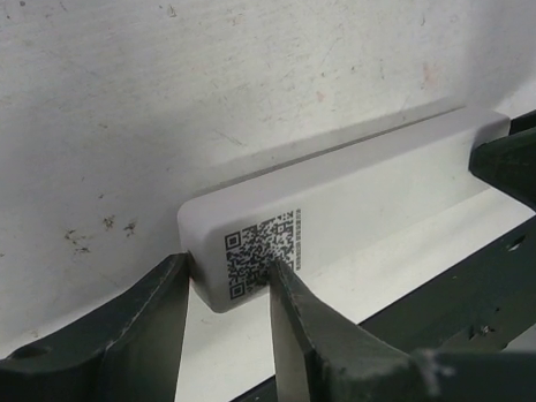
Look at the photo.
Ignore everything else; how wide is the white remote (millimeters)? A rough figure will do. ~38 mm
How far is the white remote from where the picture was taken (millimeters)? A rough figure will do. ~150 mm
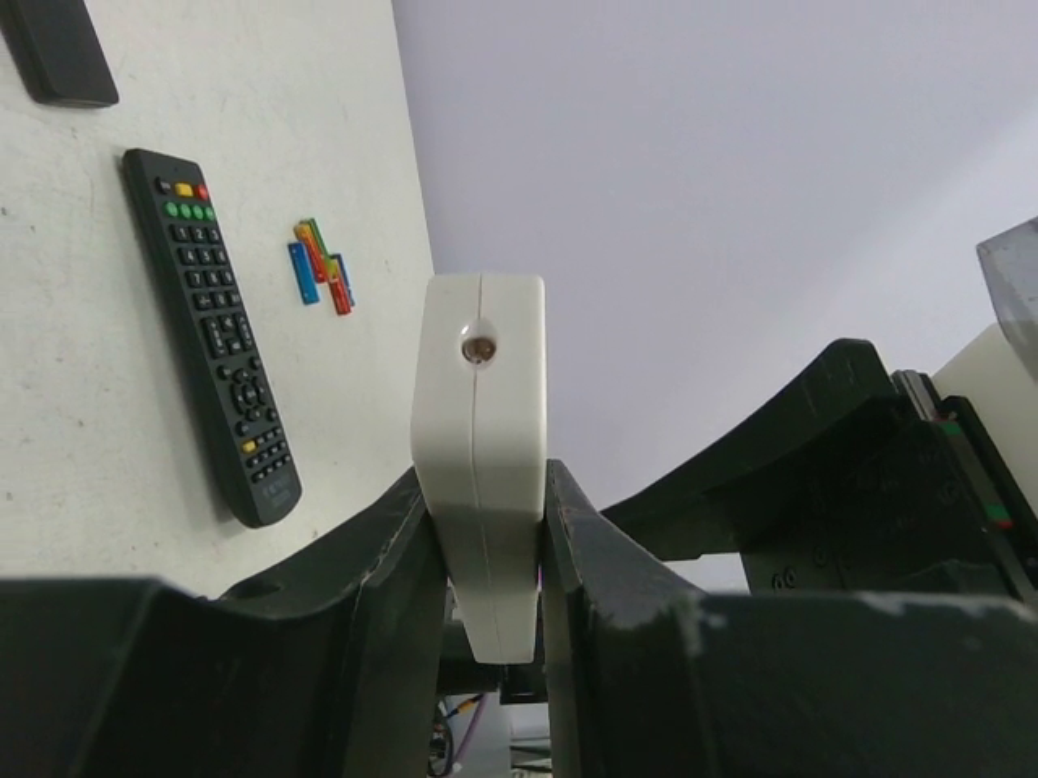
Ignore everything else; how wide is the remote at (250, 454) (millimeters)? A rough figure will do. ~37 mm
How far is the remote at (250, 454) from where the picture was taken (millimeters)? A rough figure will do. ~308 mm
